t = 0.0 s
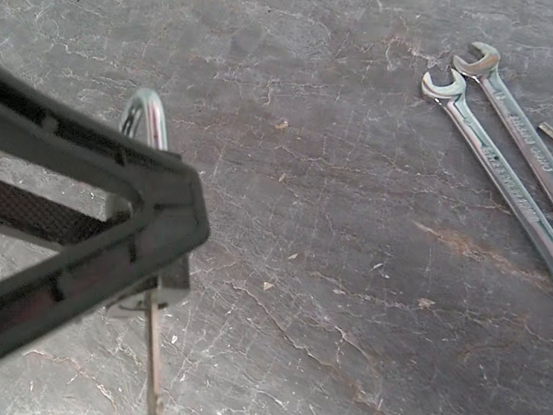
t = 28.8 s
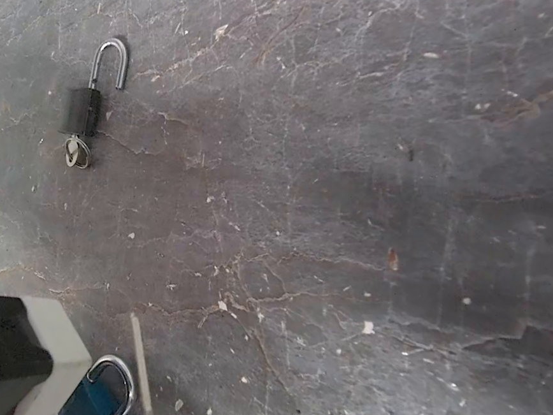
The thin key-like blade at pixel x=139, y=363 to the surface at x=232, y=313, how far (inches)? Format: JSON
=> {"value_in": 2.4}
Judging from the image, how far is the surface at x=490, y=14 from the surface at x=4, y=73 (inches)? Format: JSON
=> {"value_in": 13.7}
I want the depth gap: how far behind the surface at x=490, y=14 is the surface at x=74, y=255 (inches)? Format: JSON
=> {"value_in": 3.8}
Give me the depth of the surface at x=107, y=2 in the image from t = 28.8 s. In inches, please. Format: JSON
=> {"value_in": 10.5}
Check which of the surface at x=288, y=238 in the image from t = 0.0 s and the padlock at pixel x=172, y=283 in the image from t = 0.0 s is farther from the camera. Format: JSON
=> {"value": "surface at x=288, y=238 in the image from t = 0.0 s"}
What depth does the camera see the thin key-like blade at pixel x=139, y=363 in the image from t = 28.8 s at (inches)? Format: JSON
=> {"value_in": 8.4}
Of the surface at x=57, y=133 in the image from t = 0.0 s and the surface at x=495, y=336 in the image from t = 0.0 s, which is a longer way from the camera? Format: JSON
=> {"value": "surface at x=495, y=336 in the image from t = 0.0 s"}
